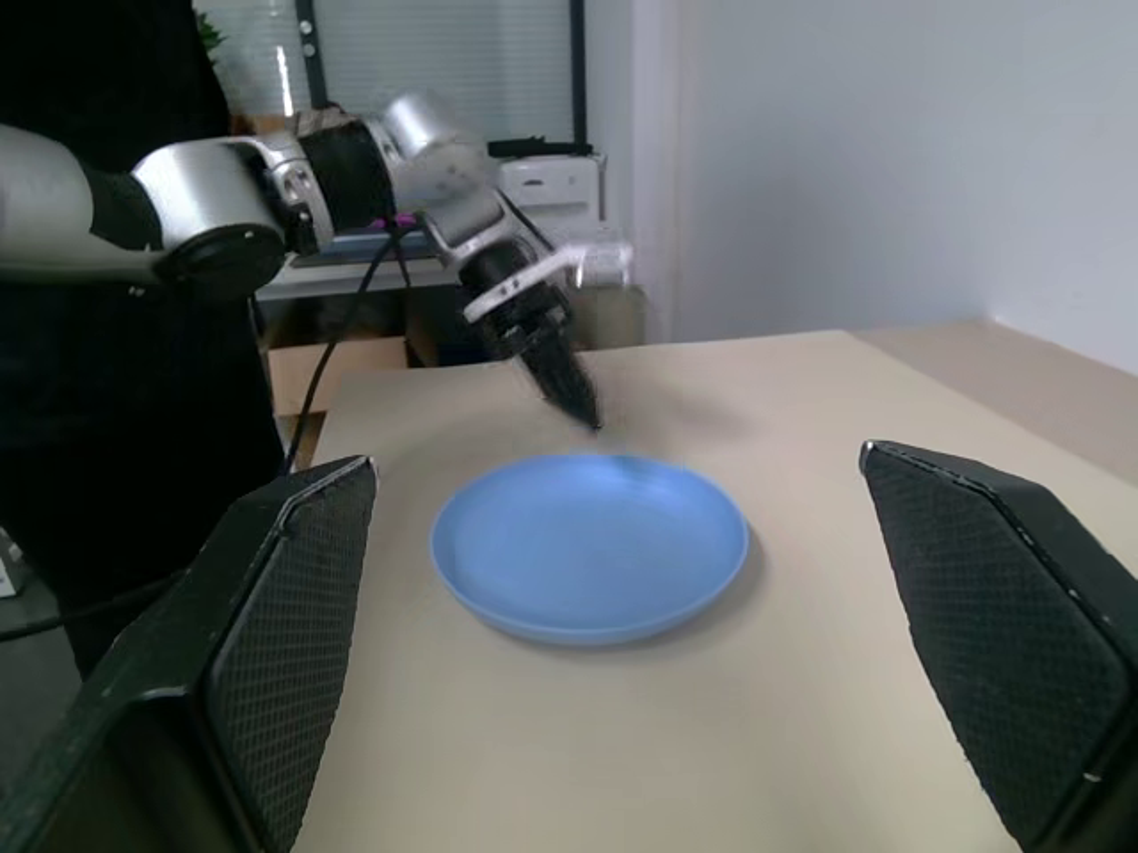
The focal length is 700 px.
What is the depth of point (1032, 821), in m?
0.067
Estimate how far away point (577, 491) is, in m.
0.453
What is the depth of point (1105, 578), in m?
0.063
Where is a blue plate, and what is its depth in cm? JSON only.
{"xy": [562, 550], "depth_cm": 39.4}
